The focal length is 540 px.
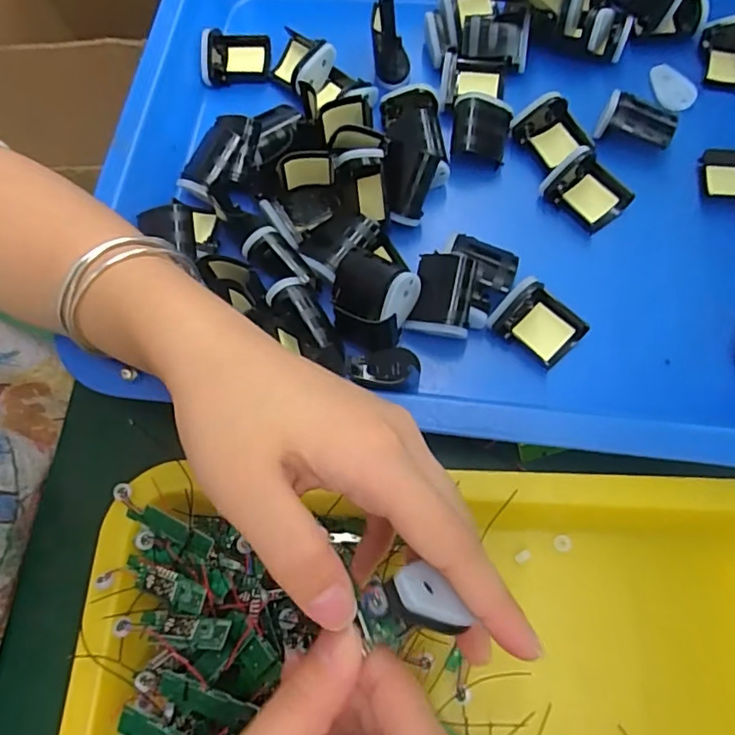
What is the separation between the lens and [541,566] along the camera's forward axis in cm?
25.9

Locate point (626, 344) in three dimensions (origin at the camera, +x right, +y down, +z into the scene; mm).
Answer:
(141, -13, 295)

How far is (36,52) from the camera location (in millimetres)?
599

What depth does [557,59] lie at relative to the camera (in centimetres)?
35.1

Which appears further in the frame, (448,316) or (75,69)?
(75,69)

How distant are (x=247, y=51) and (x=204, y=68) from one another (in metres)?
0.04

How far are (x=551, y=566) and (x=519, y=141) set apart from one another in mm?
247

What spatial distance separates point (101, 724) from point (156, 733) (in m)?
0.03

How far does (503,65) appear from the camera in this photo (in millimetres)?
352

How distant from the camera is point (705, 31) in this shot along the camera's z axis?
0.34 metres

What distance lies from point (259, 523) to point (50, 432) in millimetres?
243

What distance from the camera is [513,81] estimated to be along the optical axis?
14.02 inches

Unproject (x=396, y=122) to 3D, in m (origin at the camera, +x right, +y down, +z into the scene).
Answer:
(0.019, -0.159, 0.354)

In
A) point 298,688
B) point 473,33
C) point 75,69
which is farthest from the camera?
point 75,69

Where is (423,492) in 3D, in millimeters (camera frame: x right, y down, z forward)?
(17, 37, 162)

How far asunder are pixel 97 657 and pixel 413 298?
217 mm

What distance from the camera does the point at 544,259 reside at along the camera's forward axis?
31.8 centimetres

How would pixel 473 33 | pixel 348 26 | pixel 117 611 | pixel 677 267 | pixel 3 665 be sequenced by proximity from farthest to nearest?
pixel 348 26, pixel 473 33, pixel 677 267, pixel 3 665, pixel 117 611

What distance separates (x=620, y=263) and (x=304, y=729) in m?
0.28

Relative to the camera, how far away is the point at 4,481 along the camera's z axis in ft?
0.85

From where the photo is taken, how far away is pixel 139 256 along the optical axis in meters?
0.22

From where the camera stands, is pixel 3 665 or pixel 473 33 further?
pixel 473 33

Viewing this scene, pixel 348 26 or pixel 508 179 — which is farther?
pixel 348 26
